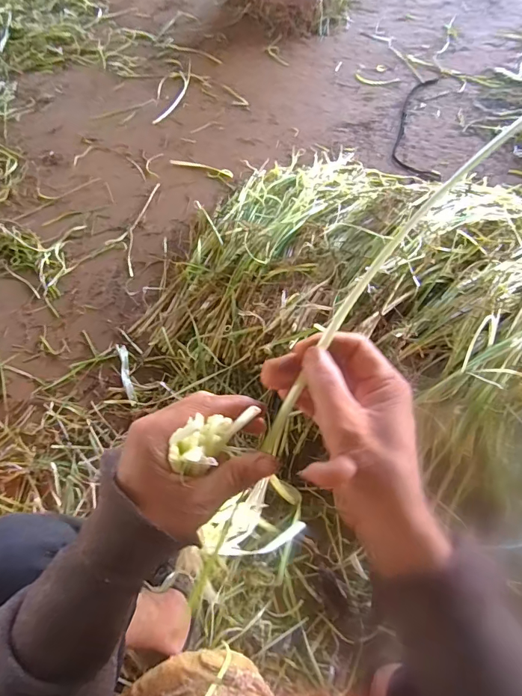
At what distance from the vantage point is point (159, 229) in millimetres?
1127

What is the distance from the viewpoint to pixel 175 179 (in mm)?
1235

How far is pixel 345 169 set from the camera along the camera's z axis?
3.840 ft

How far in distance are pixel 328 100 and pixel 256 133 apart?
0.289m

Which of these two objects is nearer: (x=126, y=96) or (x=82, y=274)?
(x=82, y=274)

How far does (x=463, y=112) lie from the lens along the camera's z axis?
134.3 centimetres

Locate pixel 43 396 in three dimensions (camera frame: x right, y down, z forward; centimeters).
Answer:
(-47.8, 10.6, 91.2)

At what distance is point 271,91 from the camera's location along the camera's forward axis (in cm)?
143.5

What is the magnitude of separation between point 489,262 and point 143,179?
37.68 inches

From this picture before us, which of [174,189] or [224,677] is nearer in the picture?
[224,677]

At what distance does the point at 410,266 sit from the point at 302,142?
0.751 metres

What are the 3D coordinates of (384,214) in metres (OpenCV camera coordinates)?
(0.245, -0.264, 0.822)

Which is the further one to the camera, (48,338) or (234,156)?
(234,156)

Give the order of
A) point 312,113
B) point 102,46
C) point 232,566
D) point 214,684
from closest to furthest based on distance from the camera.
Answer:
point 214,684 → point 232,566 → point 312,113 → point 102,46

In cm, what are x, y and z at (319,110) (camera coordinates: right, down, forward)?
(19.3, -78.1, 136.7)

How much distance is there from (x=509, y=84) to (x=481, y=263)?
1.025 meters

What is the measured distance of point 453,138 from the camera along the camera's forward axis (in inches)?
50.49

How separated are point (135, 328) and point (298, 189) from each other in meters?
0.521

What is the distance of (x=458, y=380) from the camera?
0.717 metres

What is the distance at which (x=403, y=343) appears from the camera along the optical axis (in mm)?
727

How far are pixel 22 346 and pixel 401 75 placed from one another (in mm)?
1492

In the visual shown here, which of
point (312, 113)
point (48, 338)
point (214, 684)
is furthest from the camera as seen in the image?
point (312, 113)

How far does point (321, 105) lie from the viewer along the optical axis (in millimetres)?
1381
